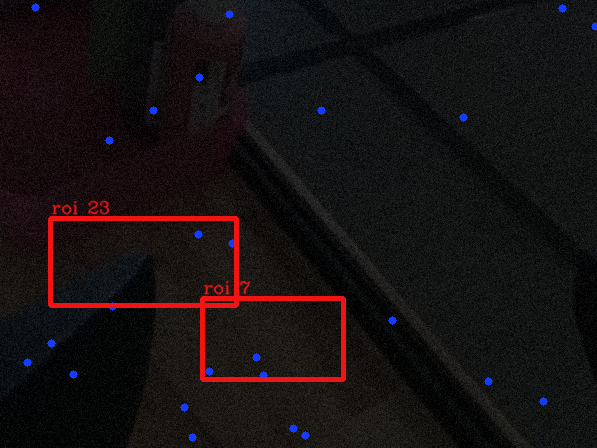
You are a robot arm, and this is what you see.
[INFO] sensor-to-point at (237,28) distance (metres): 0.470
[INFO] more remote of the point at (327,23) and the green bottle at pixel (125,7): point at (327,23)
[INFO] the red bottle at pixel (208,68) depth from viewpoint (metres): 0.471
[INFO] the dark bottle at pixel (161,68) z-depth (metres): 0.509
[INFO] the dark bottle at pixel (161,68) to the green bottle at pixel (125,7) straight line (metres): 0.050
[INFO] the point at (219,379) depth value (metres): 0.462
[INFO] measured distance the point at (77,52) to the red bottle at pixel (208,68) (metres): 0.204
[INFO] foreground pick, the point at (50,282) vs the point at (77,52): point at (50,282)
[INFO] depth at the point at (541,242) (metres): 1.790
